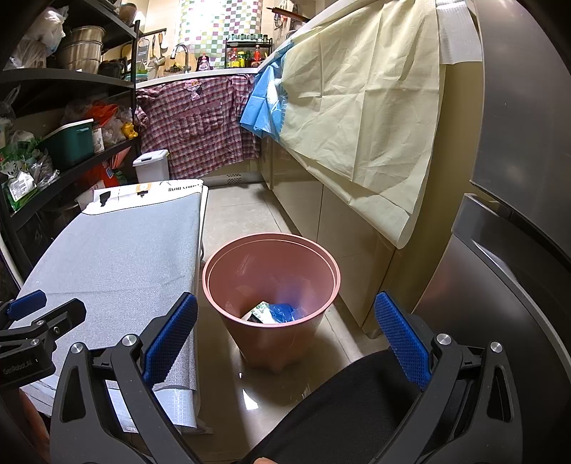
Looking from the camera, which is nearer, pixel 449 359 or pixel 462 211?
pixel 449 359

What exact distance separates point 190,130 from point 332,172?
1.168 meters

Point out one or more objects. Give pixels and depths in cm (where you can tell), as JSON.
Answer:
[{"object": "cream cloth", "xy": [363, 118], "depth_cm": 28.3}, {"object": "plaid shirt", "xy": [200, 125], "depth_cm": 118.6}, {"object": "checkered tile wall", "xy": [217, 25]}]

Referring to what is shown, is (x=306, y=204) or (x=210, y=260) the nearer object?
(x=210, y=260)

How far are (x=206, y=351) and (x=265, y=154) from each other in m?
1.064

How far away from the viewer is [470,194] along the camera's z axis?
0.437ft

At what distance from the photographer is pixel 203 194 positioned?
602 millimetres

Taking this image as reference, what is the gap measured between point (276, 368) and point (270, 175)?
0.939 metres

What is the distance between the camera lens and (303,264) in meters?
0.490

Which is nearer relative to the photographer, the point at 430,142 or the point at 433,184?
the point at 430,142

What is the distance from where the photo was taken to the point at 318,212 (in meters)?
0.638

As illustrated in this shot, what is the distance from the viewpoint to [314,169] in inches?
18.92

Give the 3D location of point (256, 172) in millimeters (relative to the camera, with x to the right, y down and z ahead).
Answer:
(-207, -438, 1503)

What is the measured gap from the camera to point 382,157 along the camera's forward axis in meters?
0.269

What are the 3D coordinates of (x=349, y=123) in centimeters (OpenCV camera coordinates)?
(11.0, -18.9, 33.0)

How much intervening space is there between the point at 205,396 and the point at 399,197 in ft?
1.858

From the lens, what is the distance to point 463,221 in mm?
138

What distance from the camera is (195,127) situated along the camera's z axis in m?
1.182
